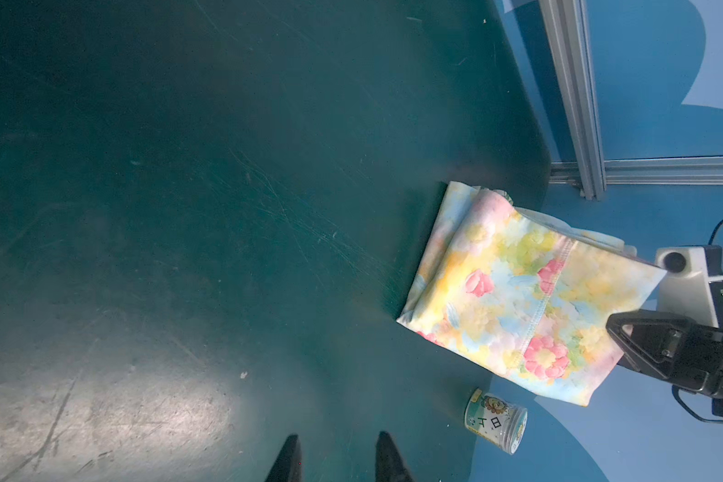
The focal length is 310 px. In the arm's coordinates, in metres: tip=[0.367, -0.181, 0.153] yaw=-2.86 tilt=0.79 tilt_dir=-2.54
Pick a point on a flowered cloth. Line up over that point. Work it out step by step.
Flowered cloth: pixel (517, 292)
Where the gripper would land: (182, 309)
Offset right in the image ≈ 0.315 m
Offset up in the image ≈ -0.039 m (measured in the arm's xy plane; from this camera angle, the point appears above the landing spot)
Image right, in the arm's axes = (cos(yaw), sin(yaw)) = (cos(-2.86), sin(-2.86)) = (-0.961, -0.278)
Image up, in the arm's axes = (-sin(yaw), cos(yaw)) = (0.278, -0.961)
Move = offset right × image right + offset up × image up = 0.315 × (-0.961, -0.278) + (-0.039) × (0.278, -0.961) = (-0.314, -0.050) m
Goal = tip + move = (0.367, -0.181) + (-0.314, -0.050) = (0.053, -0.231) m
Distance to move = √((-0.314)² + (-0.050)²) = 0.318 m
Lined up before the move (within 0.02 m)? 0.318 ≥ 0.02, so no
